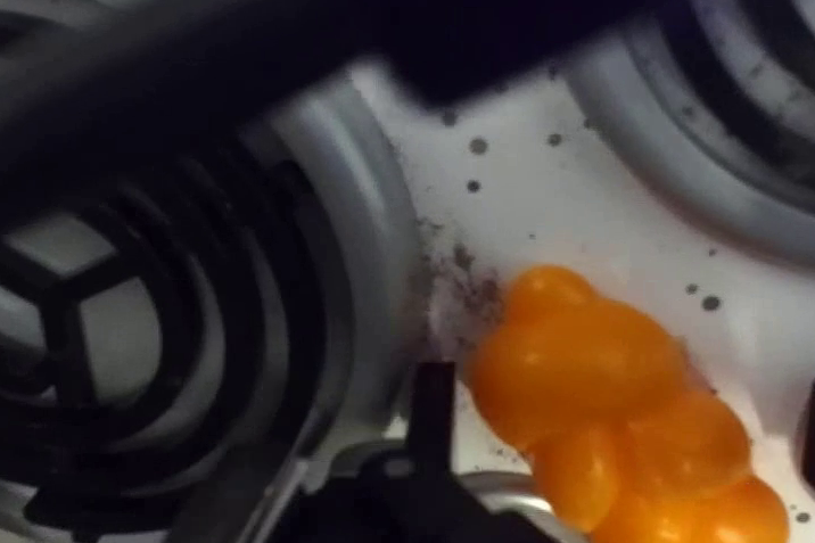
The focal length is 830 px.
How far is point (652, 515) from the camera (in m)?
0.147
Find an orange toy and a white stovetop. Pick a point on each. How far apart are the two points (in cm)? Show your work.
Orange toy: at (633, 442), depth ~ 14.4 cm
White stovetop: at (558, 208), depth ~ 15.0 cm
Gap across the image ~ 4.3 cm
Depth gap = 15.0 - 14.4 = 0.6 cm
Straight-line distance = sqrt(gap across the image**2 + depth gap**2) = sqrt(4.3**2 + 0.6**2) = 4.3 cm
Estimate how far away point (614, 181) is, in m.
0.147
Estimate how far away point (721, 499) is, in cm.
14.8
